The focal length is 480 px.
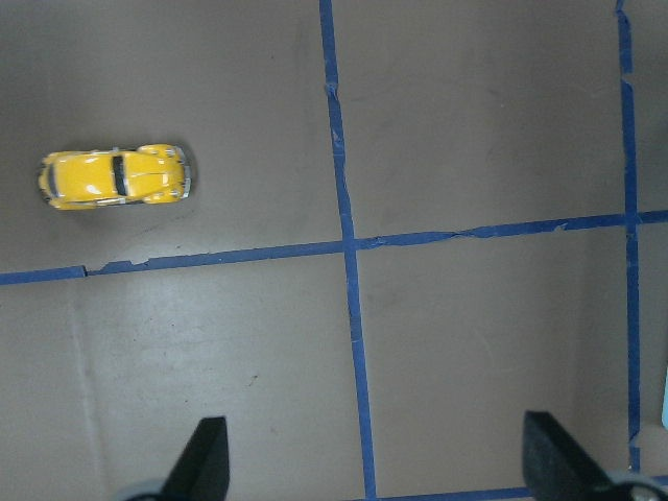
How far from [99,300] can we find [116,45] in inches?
8.56

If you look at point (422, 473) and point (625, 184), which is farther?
point (422, 473)

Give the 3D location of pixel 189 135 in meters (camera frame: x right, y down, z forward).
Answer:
(-0.127, -0.094, 0.407)

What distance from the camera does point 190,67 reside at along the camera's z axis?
0.398 meters

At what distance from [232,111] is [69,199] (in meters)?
0.150

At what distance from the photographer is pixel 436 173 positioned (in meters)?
0.404

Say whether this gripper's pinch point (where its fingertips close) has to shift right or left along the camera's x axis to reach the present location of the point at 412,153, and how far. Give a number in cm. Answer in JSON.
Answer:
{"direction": "right", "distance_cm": 5.0}

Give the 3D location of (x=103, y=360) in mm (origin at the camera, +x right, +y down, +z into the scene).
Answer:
(-213, 102, 433)

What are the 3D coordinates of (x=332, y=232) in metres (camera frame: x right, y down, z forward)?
(-0.007, -0.013, 0.413)

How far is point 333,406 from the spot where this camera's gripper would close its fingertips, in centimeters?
28.7

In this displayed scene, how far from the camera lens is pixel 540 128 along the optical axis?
397 millimetres

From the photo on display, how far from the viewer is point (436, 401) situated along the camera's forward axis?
431 millimetres

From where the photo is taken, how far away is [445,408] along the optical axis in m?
0.431

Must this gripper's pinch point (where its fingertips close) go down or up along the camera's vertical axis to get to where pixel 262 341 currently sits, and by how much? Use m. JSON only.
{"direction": "down", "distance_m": 0.024}

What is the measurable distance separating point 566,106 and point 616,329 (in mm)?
195

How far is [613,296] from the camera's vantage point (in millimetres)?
414

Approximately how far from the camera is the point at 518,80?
392mm

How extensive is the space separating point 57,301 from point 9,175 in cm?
11.6

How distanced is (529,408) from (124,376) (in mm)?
364

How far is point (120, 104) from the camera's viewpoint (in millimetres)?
405

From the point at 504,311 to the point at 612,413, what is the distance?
13.6 centimetres

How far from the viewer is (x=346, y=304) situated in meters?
0.421

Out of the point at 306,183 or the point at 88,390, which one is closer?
the point at 306,183

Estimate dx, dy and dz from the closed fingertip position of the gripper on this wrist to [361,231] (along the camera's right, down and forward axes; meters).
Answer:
(0.007, -0.074, 0.252)

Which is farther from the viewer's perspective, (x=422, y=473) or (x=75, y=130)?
(x=422, y=473)
